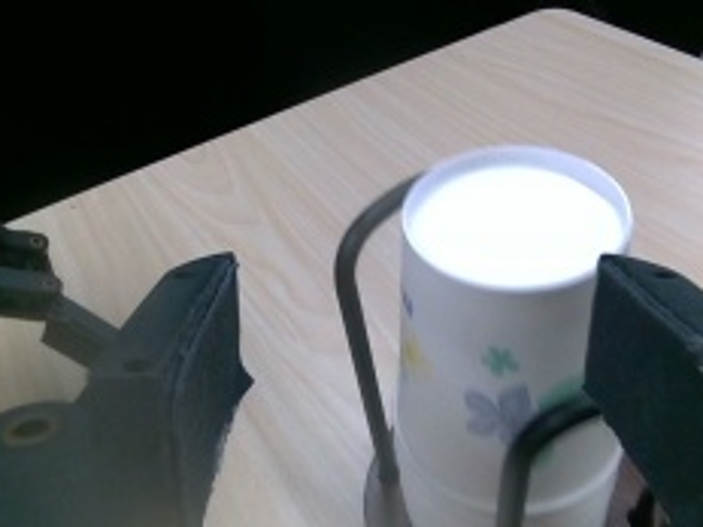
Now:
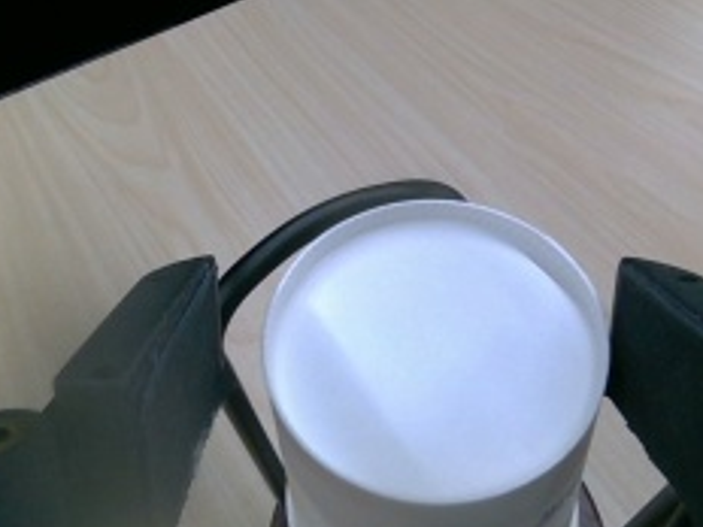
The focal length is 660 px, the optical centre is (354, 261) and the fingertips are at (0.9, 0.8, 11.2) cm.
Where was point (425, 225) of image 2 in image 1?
[477, 168]
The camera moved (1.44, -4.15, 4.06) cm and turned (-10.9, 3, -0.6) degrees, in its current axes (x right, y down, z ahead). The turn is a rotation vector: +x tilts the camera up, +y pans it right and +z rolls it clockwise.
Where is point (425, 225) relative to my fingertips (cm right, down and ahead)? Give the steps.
Same point in image 1: (477, 168)
Lens distortion: small
Corrected for the turn = (477, 168) rotated by (10.9, -3, 0.6) degrees = (448, 37)
Shift in y = 37 - 225 = -188 px
Pixels from centre = 37 - 261 = -224 px
Depth = (focal length * move down - pixels from centre * move ahead) / shift = (660 * (-4.15) - (-224) * 4.06) / (-188) = (-2739 - (-909.44)) / (-188) = -1829.56 / (-188) = 9.7 cm
Right of the camera = (x - centre x) * depth / focal length = (425 - 354) * 9.7 / 660 = 1.0 cm
Down from the camera = (y - centre y) * depth / focal length = (225 - 261) * 9.7 / 660 = -0.5 cm
Offset = (right, down, depth) - fingertips = (1.0, -0.5, 9.7) - (0.9, 0.8, 11.2) = (0.1, -1.3, -1.5) cm
Would closing now pinch that exact spot? maybe
